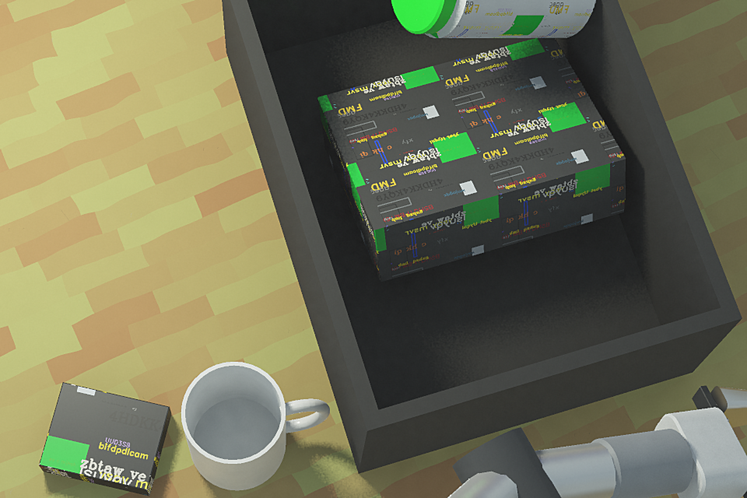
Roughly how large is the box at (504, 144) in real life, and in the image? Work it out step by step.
Physical size: about 22.4 cm
Edge pixels: (343, 191), (601, 117)
Apparent size = sqrt((601 - 343)^2 + (191 - 117)^2) = 268 px
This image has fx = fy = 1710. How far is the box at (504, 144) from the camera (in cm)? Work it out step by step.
Depth = focal length * physical size / apparent size = 1710 * 22.4 / 268 = 142.9 cm
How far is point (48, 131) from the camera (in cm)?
150.7
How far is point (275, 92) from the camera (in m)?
1.34
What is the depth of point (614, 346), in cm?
129.3
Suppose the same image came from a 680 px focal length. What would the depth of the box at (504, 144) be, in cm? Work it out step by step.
Depth = focal length * physical size / apparent size = 680 * 22.4 / 268 = 56.8 cm
